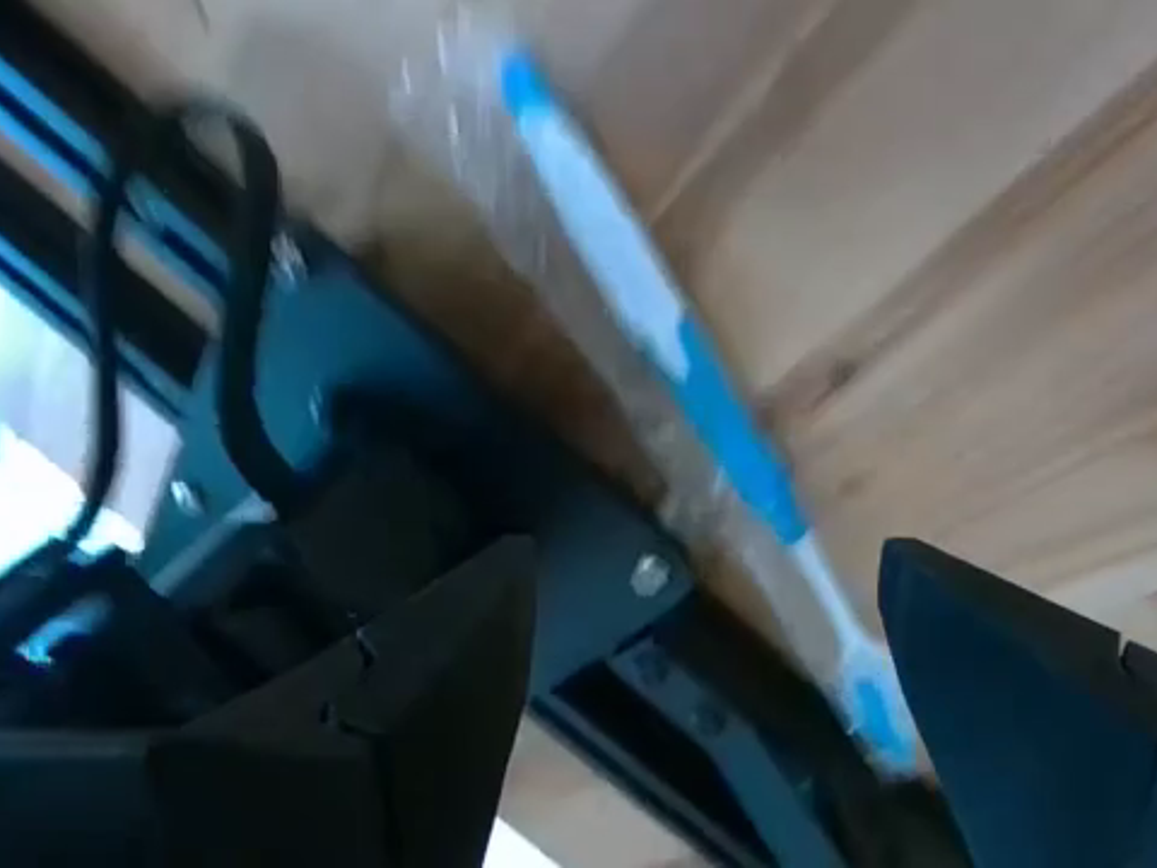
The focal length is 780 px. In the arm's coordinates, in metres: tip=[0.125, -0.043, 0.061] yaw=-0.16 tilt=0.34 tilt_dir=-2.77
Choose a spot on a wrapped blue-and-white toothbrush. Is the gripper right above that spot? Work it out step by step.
Wrapped blue-and-white toothbrush: pixel (676, 362)
Where the gripper would land: (773, 385)
Offset right in the image ≈ -0.020 m
Offset up in the image ≈ 0.004 m
Image right, in the arm's axes = (cos(yaw), sin(yaw)) = (cos(-0.16), sin(-0.16)) = (0.987, -0.159)
Image up, in the arm's axes = (-sin(yaw), cos(yaw)) = (0.159, 0.987)
Move = offset right × image right + offset up × image up = -0.020 × (0.987, -0.159) + 0.004 × (0.159, 0.987) = (-0.019, 0.007) m
Target = tip + move = (0.125, -0.043) + (-0.019, 0.007) = (0.106, -0.036) m
Distance to move = √((-0.019)² + 0.007²) = 0.02025 m
Lined up (within 0.02 m)? 0.02025 ≥ 0.02, so no
